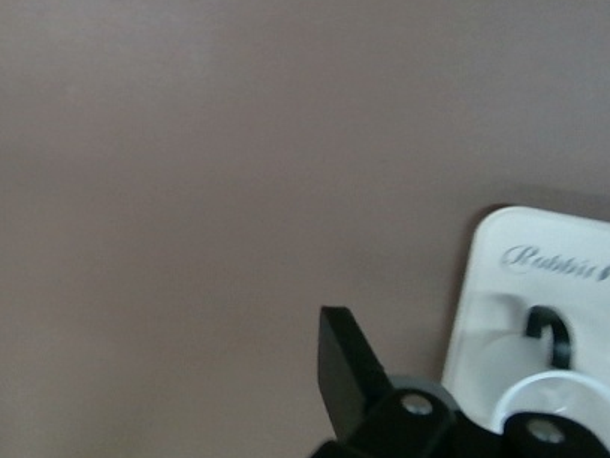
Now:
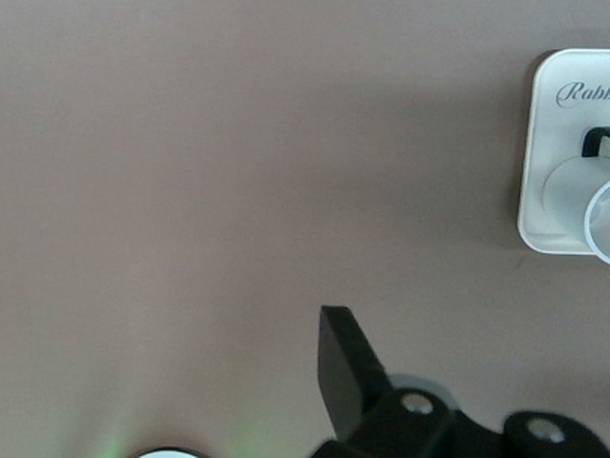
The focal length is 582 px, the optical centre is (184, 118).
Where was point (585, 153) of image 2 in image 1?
[529, 331]
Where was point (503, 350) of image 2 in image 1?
out of view
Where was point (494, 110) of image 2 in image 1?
[428, 258]
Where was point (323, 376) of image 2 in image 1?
on the gripper
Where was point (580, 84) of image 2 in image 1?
[534, 249]
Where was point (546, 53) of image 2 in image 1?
[495, 205]
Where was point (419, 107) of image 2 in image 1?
[343, 238]
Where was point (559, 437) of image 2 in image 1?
on the gripper
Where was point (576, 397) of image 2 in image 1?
out of view
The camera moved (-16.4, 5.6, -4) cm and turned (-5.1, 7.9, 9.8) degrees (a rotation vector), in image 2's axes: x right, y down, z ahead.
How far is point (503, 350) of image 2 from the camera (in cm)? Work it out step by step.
Match in image 1: out of view, so can't triangulate
Depth by eye ≈ 65.5 cm
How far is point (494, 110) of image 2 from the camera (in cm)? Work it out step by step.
Match in image 1: (428, 258)
Lens distortion: small
Corrected for the turn = (428, 258) rotated by (5.1, -7.9, -9.8) degrees = (350, 165)
Parallax in x = 350 − 494 = -144 px
Pixels from centre = 350 − 184 = 166 px
Depth = (focal length × move right − pixels from centre × move ahead) ÷ parallax = (582 × (-16.4) − 166 × (-4)) ÷ (-144) = (-9544.8 − (-664)) ÷ (-144) = -8880.8 ÷ (-144) = 61.7 cm
